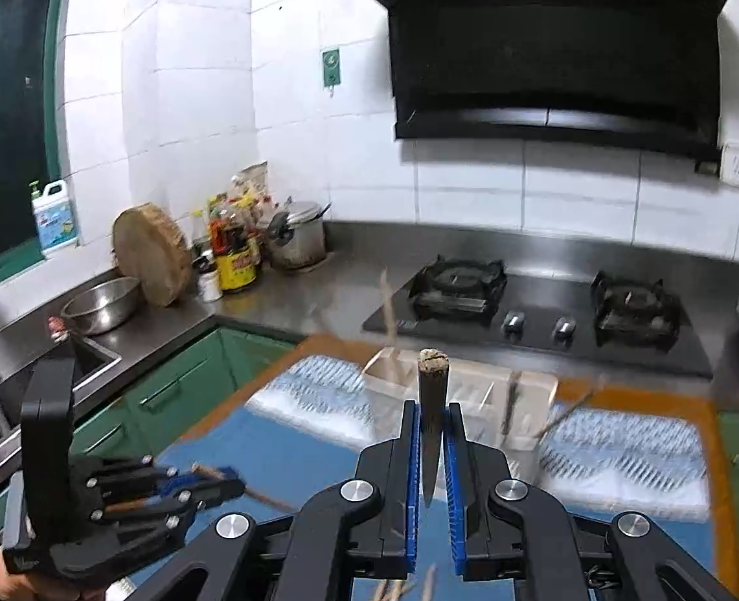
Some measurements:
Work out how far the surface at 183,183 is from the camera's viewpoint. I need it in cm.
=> 117.4 centimetres
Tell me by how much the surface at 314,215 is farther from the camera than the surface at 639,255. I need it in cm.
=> 34.4 centimetres
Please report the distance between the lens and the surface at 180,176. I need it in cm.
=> 115.8 centimetres
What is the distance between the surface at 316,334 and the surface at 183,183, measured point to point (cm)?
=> 74.9 centimetres
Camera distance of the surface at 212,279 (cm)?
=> 111.0 centimetres
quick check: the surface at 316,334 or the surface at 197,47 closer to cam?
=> the surface at 316,334
